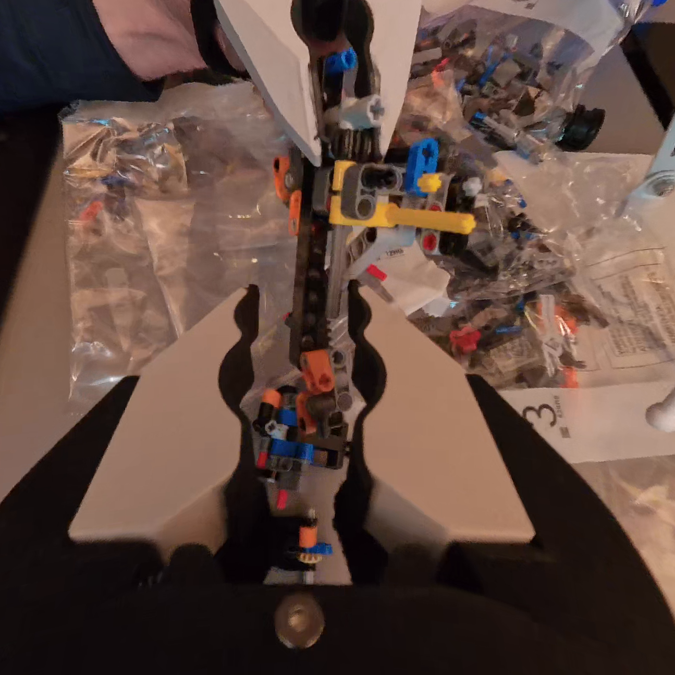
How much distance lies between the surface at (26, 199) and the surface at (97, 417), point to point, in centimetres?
About 28.3cm

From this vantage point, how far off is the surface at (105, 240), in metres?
About 0.264m

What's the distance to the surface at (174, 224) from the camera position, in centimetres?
About 27.8cm

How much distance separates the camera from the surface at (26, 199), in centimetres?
About 27.3cm

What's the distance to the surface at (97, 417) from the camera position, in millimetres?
About 78mm

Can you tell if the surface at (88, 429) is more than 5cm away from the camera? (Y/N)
Y

